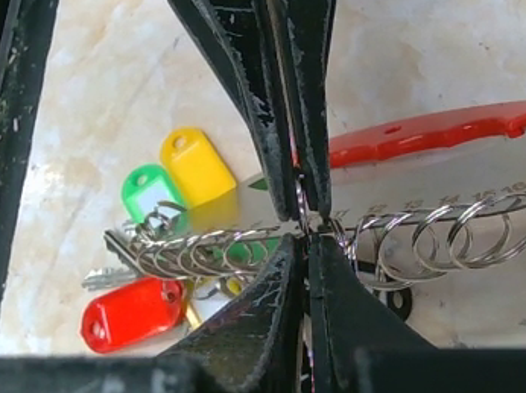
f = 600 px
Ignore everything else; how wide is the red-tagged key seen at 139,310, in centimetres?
2.1
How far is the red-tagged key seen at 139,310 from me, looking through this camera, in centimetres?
22.1
